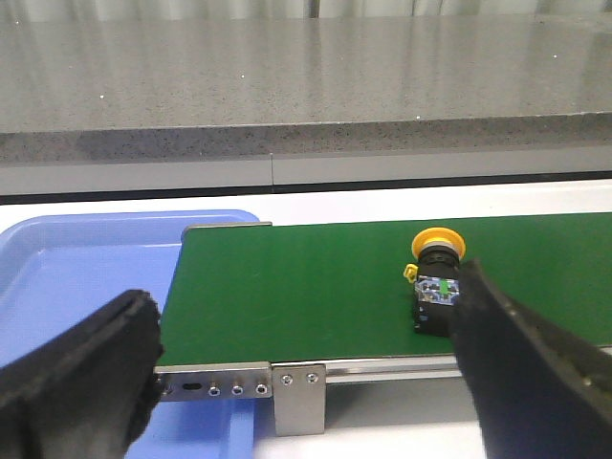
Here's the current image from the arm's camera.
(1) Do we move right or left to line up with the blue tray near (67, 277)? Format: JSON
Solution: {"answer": "left"}
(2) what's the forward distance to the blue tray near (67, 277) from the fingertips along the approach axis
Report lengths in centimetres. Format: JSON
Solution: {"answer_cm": 30.3}
